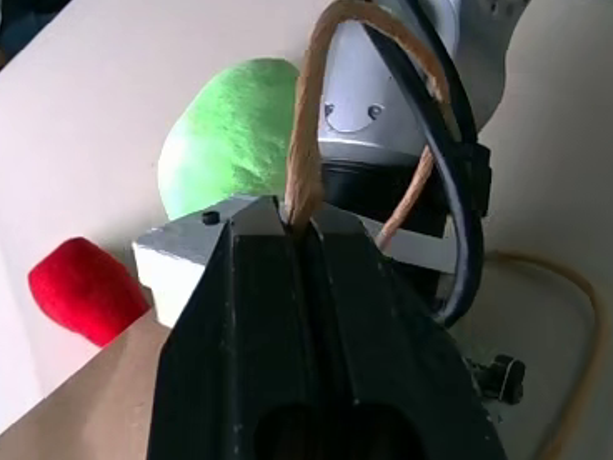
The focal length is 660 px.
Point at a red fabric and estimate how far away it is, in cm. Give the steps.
Pixel: (85, 290)
Endpoints: (53, 321), (120, 264)
Span in pixels = √((120 - 53)² + (321 - 264)²) = 88 px
Actual span ≈ 3.9 cm
Distance from the camera = focal length · actual span / span in pixels = 660 · 3.9 / 88 = 29.2 cm
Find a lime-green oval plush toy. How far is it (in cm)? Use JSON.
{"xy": [225, 149], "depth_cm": 26.5}
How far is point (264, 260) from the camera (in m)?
0.08
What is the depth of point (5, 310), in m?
0.40
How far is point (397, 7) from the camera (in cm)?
19.4
